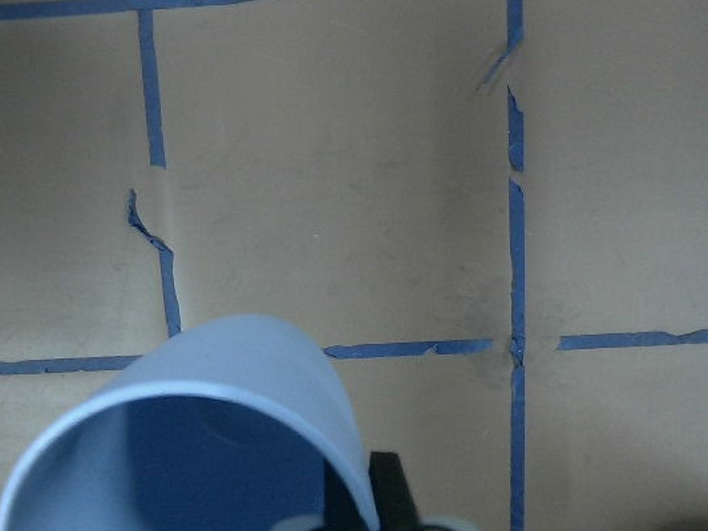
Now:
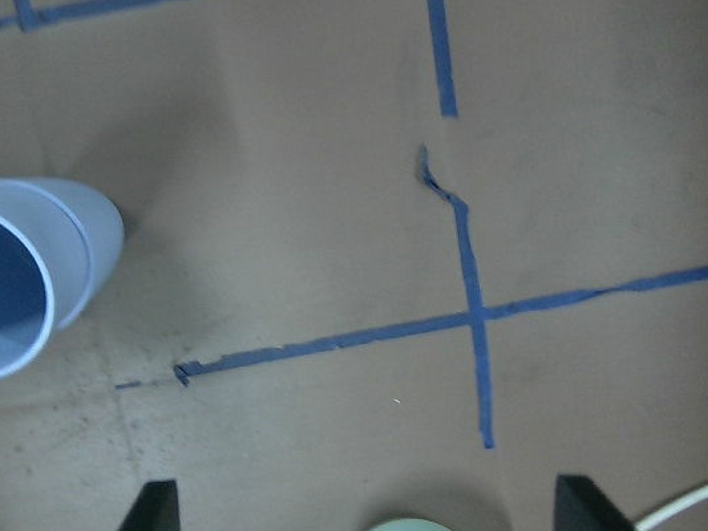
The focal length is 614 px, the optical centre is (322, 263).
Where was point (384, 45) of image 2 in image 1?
[100, 95]
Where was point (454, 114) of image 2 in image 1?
[163, 164]
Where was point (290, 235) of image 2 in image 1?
[4, 257]
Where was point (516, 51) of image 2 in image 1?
[221, 115]
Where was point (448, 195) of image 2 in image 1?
[154, 240]
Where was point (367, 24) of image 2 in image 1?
[85, 74]
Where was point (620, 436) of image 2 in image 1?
hidden
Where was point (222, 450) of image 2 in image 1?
out of view
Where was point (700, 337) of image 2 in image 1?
[395, 411]
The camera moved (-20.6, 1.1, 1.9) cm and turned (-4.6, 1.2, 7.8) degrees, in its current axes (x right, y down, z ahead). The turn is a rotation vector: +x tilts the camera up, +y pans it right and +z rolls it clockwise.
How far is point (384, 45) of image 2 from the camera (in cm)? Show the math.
Same point in image 1: (100, 95)
Lens distortion: small
Corrected for the turn = (100, 95) rotated by (4.6, -1.2, -7.8) degrees = (55, 73)
Disparity in x = 55 − 384 = -329 px
Pixels from centre = 55 − 322 = -267 px
Depth = (focal length × move right − pixels from centre × move ahead) ÷ disparity = (614 × (-20.6) − (-267) × 1.9) ÷ (-329) = (-12648.4 − (-507.3)) ÷ (-329) = -12141.1 ÷ (-329) = 36.9 cm
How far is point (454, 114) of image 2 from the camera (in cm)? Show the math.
Same point in image 1: (163, 164)
Lens distortion: small
Corrected for the turn = (163, 164) rotated by (4.6, -1.2, -7.8) degrees = (131, 136)
Disparity in x = 131 − 454 = -323 px
Pixels from centre = 131 − 322 = -191 px
Depth = (focal length × move right − pixels from centre × move ahead) ÷ disparity = (614 × (-20.6) − (-191) × 1.9) ÷ (-323) = (-12648.4 − (-362.9)) ÷ (-323) = -12285.5 ÷ (-323) = 38.0 cm
